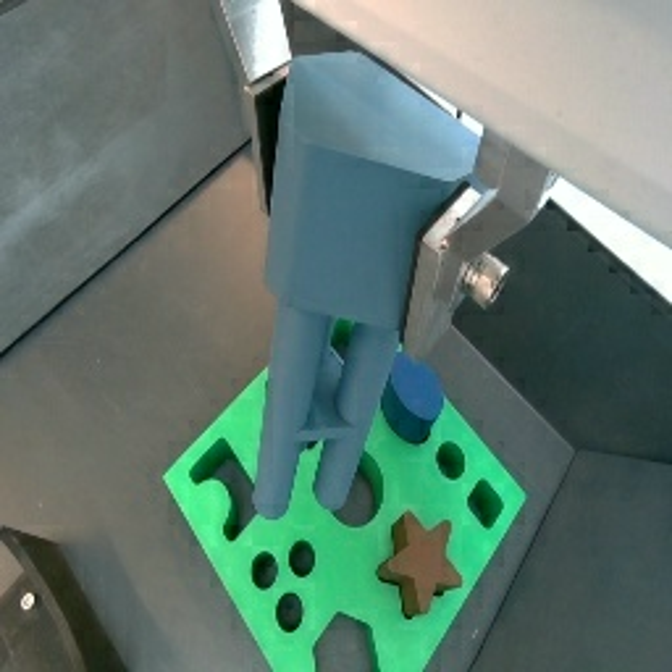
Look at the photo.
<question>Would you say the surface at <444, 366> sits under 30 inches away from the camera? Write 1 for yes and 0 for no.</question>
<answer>1</answer>
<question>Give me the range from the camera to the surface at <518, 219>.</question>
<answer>Close to 9 centimetres.</answer>
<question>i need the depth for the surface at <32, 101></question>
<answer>About 44 centimetres.</answer>
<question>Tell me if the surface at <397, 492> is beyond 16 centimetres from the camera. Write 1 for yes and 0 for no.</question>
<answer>1</answer>
